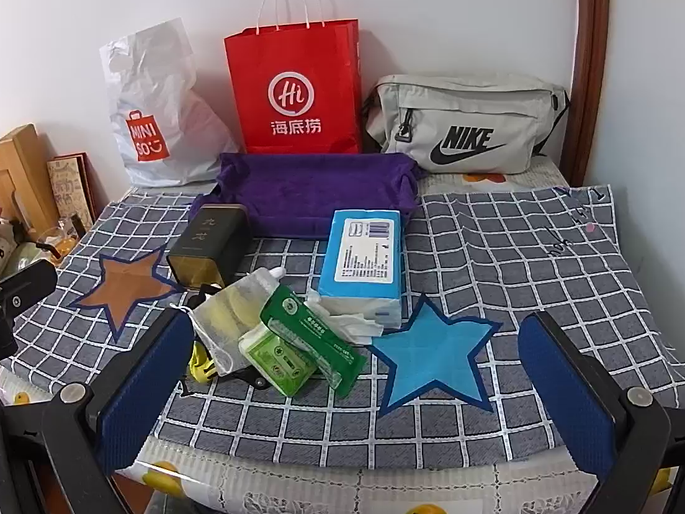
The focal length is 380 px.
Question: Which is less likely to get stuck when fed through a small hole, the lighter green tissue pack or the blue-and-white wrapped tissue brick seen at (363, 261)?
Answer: the lighter green tissue pack

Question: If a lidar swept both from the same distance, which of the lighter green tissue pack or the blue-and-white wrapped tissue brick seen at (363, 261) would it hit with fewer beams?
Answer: the lighter green tissue pack

